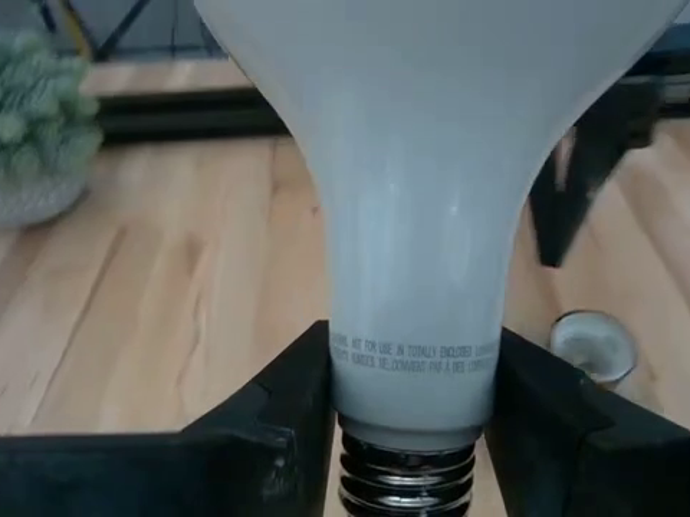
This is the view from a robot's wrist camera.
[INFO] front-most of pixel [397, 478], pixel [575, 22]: pixel [575, 22]
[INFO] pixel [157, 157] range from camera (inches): 19.1
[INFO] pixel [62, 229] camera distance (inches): 16.7
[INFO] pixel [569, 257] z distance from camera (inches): 14.0
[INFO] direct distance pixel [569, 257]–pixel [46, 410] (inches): 15.1
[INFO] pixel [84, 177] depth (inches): 17.3
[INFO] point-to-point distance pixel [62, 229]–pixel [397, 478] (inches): 17.0
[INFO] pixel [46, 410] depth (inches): 12.0
